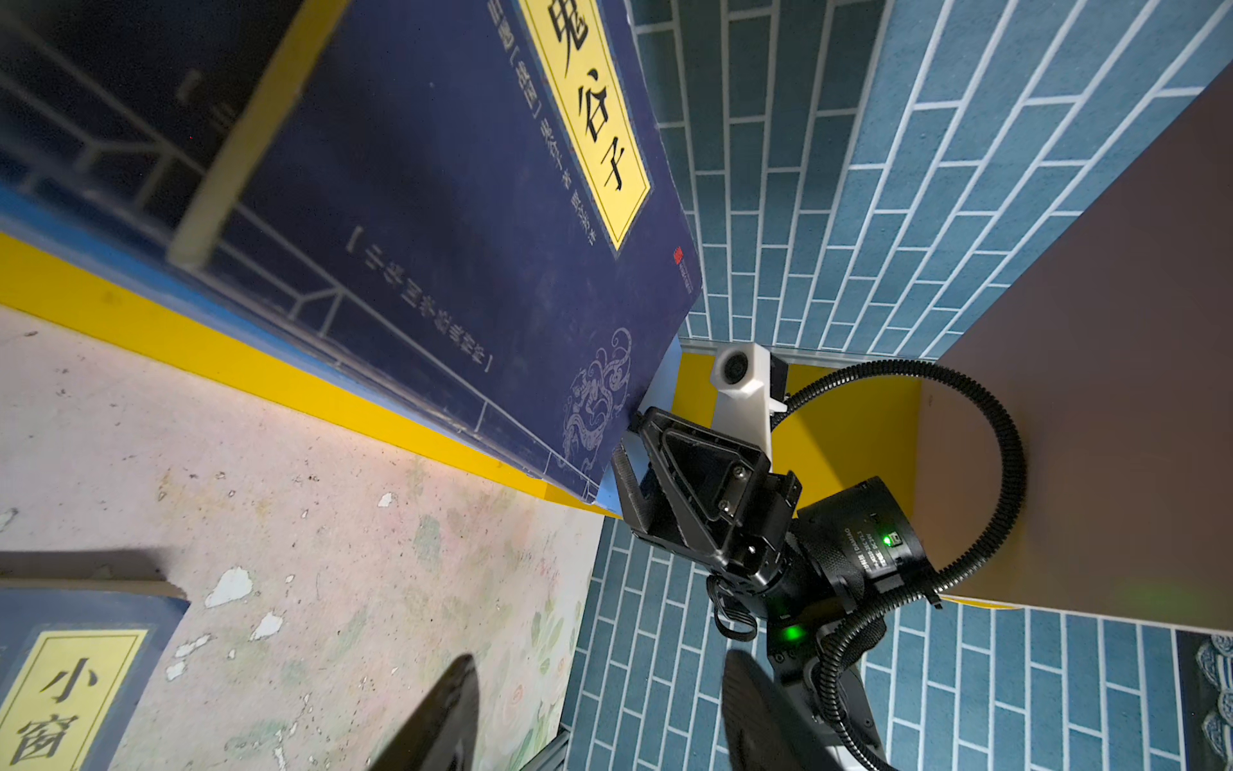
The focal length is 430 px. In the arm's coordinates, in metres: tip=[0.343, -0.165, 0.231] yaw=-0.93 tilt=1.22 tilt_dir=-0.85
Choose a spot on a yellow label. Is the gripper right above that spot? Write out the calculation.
Yellow label: pixel (567, 27)
Spot straight below the gripper: (46, 488)
Error right in the picture: about 0.078 m
Error up in the picture: about 0.134 m
Picture right, in the arm's axes = (cos(yaw), sin(yaw)) = (cos(-0.93), sin(-0.93)) = (0.598, -0.802)
Picture up, in the arm's axes = (-sin(yaw), cos(yaw)) = (0.802, 0.598)
Move = error right * picture right + error up * picture up = 0.078 * (0.598, -0.802) + 0.134 * (0.802, 0.598) = (0.154, 0.018) m
Target = tip + move = (0.343, -0.165) + (0.154, 0.018) = (0.497, -0.147) m
Length of the move = sqrt(0.154^2 + 0.018^2) = 0.155 m
Lined up (within 0.02 m)? 0.155 >= 0.02, so no
